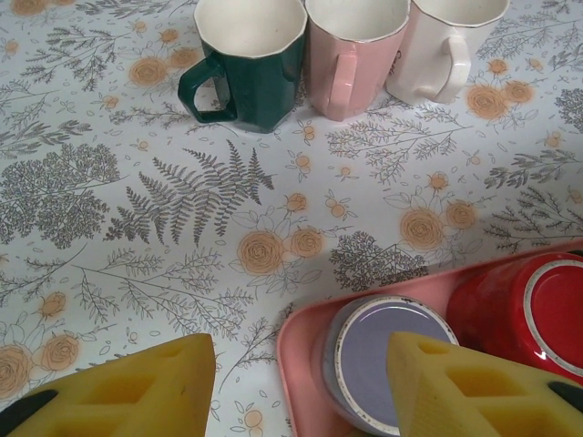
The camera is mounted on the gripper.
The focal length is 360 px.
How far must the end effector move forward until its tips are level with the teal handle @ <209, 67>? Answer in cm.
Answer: 21 cm
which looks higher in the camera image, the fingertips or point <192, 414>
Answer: the fingertips
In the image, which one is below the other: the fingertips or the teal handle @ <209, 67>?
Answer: the fingertips
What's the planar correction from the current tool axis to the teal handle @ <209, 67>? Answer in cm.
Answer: left 6 cm, up 6 cm
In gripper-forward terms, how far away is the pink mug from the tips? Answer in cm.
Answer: 21 cm
